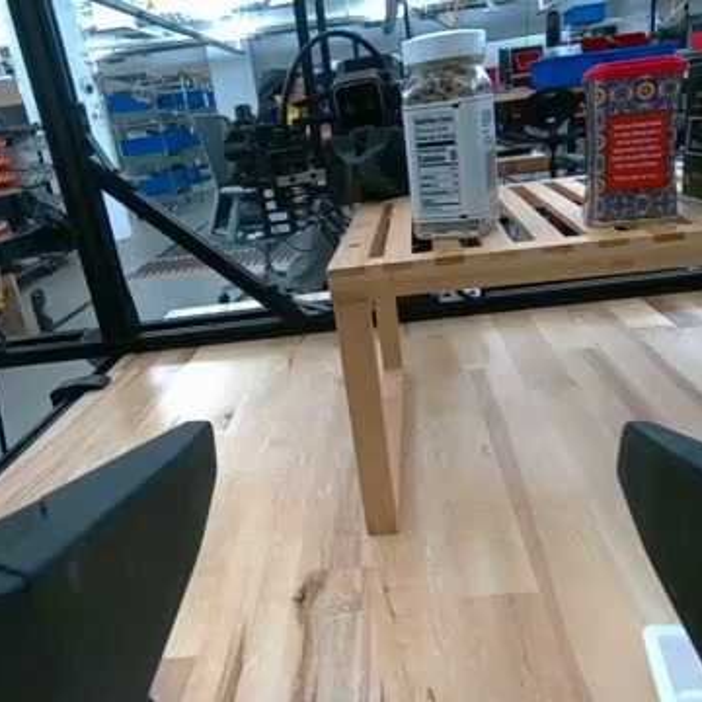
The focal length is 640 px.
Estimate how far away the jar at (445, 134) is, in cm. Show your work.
Actual span ~ 4.7 cm
Edges: (406, 137), (491, 132)
Apparent span = sqrt((491 - 406)**2 + (137 - 132)**2) = 85 px
Depth = focal length * actual span / apparent span = 640 * 4.7 / 85 = 35.4 cm
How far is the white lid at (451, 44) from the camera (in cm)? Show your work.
Actual span ~ 4.4 cm
Edges: (402, 50), (485, 40)
Apparent span = sqrt((485 - 402)**2 + (50 - 40)**2) = 84 px
Depth = focal length * actual span / apparent span = 640 * 4.4 / 84 = 33.5 cm
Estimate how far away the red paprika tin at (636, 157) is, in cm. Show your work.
Actual span ~ 7.9 cm
Edges: (636, 61), (636, 221)
Apparent span = 221 - 61 = 160 px
Depth = focal length * actual span / apparent span = 640 * 7.9 / 160 = 31.6 cm
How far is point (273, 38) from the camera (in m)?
4.361
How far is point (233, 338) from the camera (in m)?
0.783
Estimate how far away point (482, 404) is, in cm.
53.1
